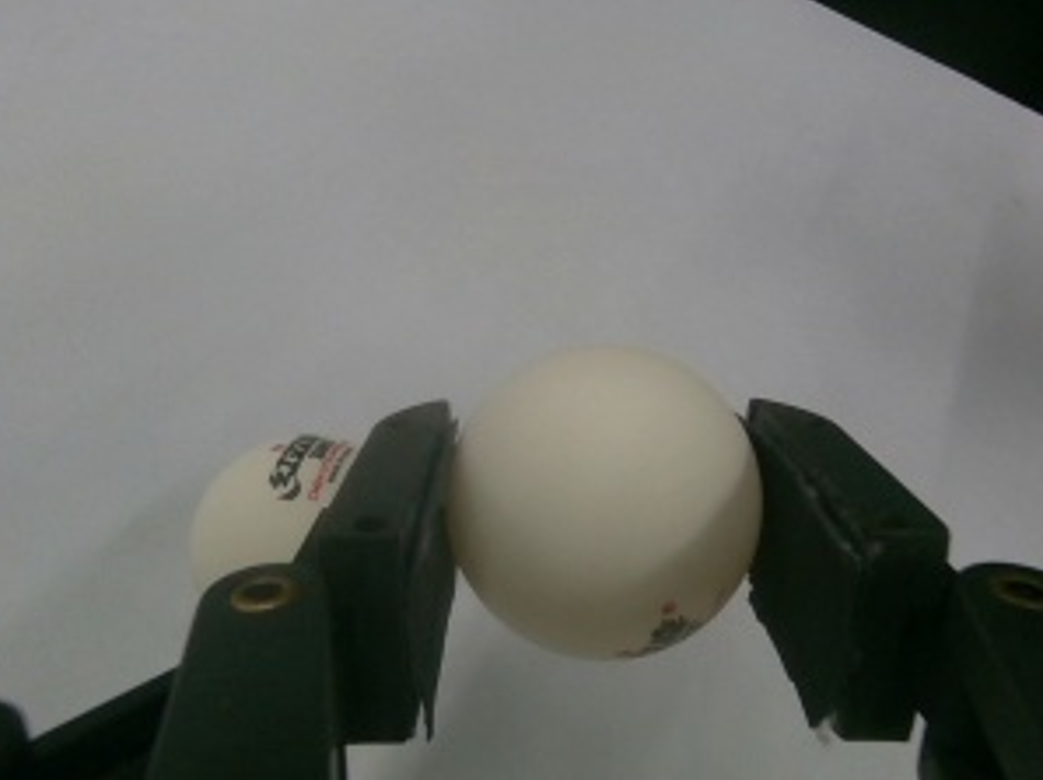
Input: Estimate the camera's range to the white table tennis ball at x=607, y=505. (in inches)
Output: 2.7 inches
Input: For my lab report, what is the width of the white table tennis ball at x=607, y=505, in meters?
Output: 0.032 meters
